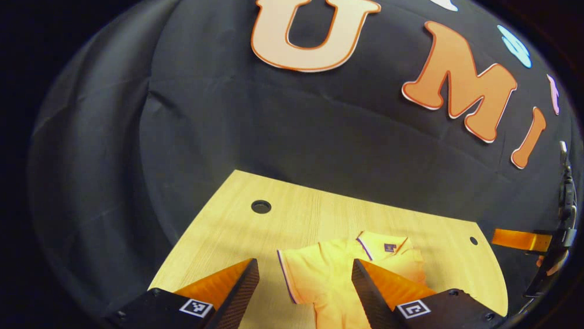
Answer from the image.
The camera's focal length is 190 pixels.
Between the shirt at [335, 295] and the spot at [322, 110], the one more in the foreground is the shirt at [335, 295].
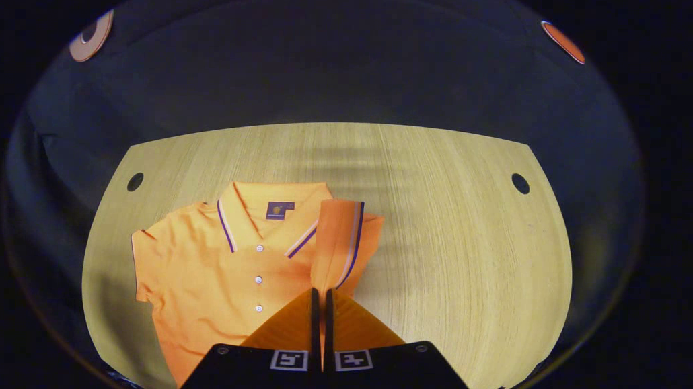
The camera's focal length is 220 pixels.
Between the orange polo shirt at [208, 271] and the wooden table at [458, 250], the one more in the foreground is the orange polo shirt.
